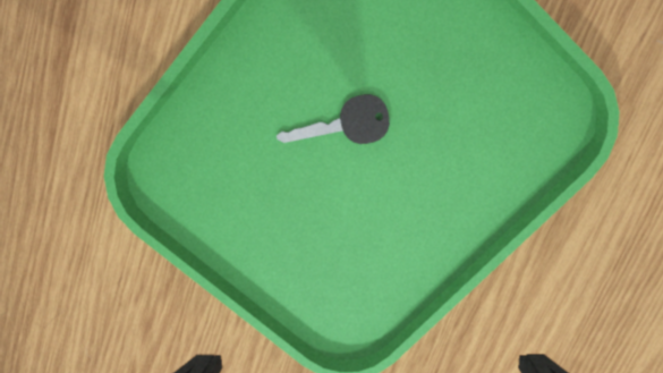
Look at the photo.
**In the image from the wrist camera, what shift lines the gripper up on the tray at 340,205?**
Just 1.5 centimeters left and 0.4 centimeters up.

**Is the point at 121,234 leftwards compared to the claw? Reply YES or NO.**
YES

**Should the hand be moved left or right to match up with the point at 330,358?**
Left, I think.

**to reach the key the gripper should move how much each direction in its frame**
To get to the key: 0.9 centimeters left, 4.9 centimeters up and 11.9 centimeters forward.

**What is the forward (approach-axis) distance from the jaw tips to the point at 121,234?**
Roughly 12.6 centimeters.

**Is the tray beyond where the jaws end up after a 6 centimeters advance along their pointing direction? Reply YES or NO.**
YES

